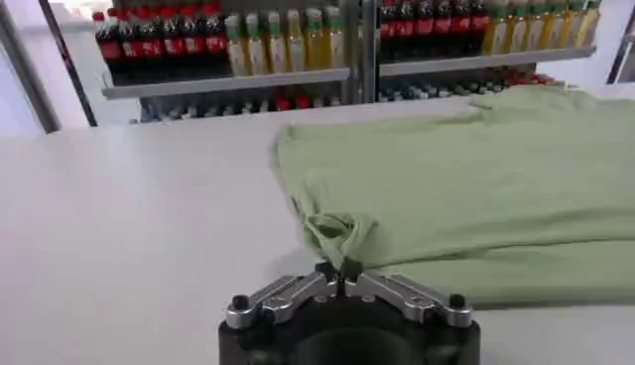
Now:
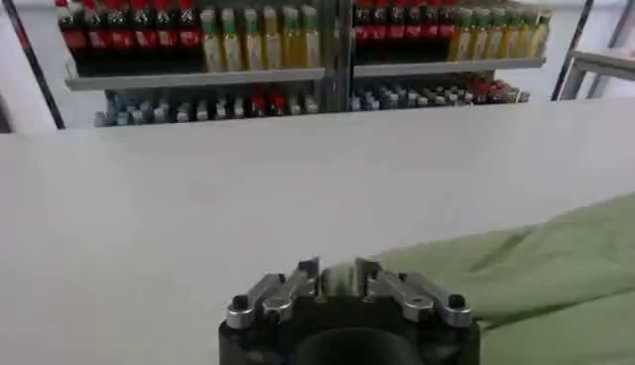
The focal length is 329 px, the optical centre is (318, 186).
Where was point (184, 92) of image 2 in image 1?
[211, 98]
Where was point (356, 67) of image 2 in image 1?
[382, 66]
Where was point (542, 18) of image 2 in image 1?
[590, 2]
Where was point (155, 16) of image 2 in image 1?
[182, 24]
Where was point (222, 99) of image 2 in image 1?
[248, 103]
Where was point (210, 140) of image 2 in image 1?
[218, 135]
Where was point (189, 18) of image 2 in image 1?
[214, 24]
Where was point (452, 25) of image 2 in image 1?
[486, 16]
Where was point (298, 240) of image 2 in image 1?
[291, 234]
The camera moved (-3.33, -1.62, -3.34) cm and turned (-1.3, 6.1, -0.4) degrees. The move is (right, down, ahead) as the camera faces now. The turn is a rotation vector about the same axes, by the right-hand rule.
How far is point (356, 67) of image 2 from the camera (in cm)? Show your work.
Match in image 1: (382, 66)
Lens distortion: small
Without the rotation = (382, 66) rotated by (1.3, -6.1, 0.4) degrees = (347, 60)
Disparity in x = 347 - 356 = -9 px, too small to triangulate
Estimated depth ≈ 125.1 cm
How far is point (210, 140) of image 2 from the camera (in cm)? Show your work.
Match in image 1: (218, 135)
Lens distortion: small
Without the rotation = (218, 135) rotated by (1.3, -6.1, 0.4) degrees = (178, 124)
Disparity in x = 178 - 210 = -32 px
Pixels from centre = 178 - 318 = -140 px
Depth = (focal length * move right - pixels from centre * move ahead) / disparity = (329 * (-3.33) - (-140) * (-3.34)) / (-32) = (-1095.57 - 467.6) / (-32) = -1563.17 / (-32) = 48.8 cm
